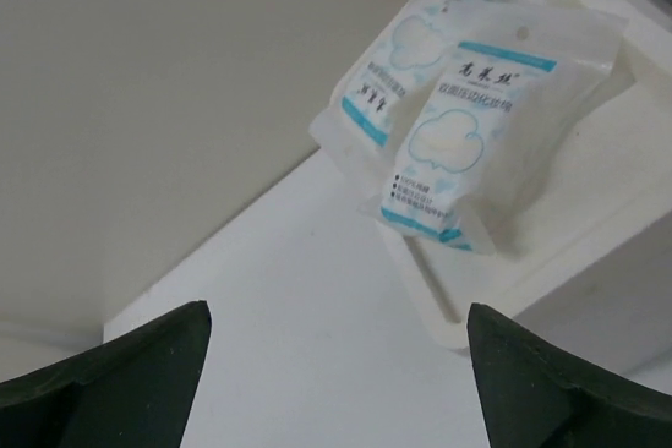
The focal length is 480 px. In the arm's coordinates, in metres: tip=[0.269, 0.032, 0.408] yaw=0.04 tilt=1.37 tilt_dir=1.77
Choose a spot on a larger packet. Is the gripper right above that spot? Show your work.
Larger packet: at (513, 86)
Where the gripper would land: (615, 423)
Gap right in the picture: about 0.038 m (as if seen from straight overhead; perspective puts the point's pixel left of the landing spot)
Gap up in the picture: about 0.154 m
Picture right, in the arm's axes = (cos(yaw), sin(yaw)) = (cos(0.04), sin(0.04)) = (0.999, 0.040)
Picture up, in the arm's axes = (-sin(yaw), cos(yaw)) = (-0.040, 0.999)
Move = gap right * picture right + gap up * picture up = 0.038 * (0.999, 0.040) + 0.154 * (-0.040, 0.999) = (0.032, 0.155) m
New position = tip + move = (0.269, 0.032) + (0.032, 0.155) = (0.301, 0.187) m
Distance to move = sqrt(0.032^2 + 0.155^2) = 0.158 m
Lined up (within 0.02 m)? 0.158 >= 0.02, so no
